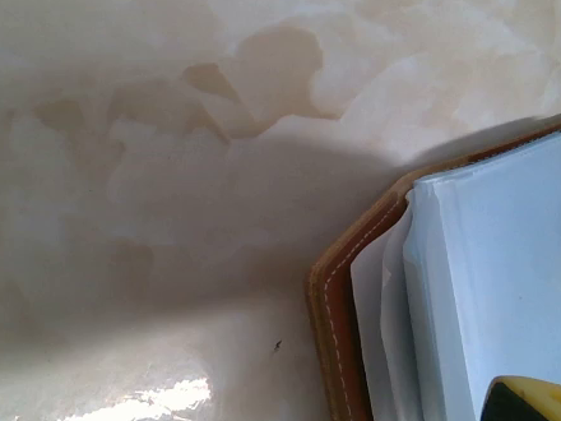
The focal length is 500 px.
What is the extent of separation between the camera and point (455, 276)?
15.6 centimetres

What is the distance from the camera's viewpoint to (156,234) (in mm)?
122

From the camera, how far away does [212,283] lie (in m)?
0.130

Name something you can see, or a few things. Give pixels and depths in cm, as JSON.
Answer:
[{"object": "bright glare", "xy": [137, 402], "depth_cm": 12.3}]

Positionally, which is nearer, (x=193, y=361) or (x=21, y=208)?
(x=21, y=208)

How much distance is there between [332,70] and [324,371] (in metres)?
0.086

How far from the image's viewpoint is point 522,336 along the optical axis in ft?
0.573

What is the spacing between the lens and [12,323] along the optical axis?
0.353ft

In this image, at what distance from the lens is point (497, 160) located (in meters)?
0.161

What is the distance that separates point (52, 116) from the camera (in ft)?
0.355

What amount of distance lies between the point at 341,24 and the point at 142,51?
0.057 meters

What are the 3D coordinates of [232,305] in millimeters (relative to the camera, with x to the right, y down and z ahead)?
(-13, 25, 134)

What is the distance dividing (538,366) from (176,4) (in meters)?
0.165

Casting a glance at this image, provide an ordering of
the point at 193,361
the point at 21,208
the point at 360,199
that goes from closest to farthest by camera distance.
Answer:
the point at 21,208
the point at 193,361
the point at 360,199

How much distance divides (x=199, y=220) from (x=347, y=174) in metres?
0.047

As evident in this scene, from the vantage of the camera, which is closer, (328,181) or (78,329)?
(78,329)

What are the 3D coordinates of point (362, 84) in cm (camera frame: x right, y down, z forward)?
(2.3, -3.6, 14.7)

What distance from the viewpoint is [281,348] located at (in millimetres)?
142
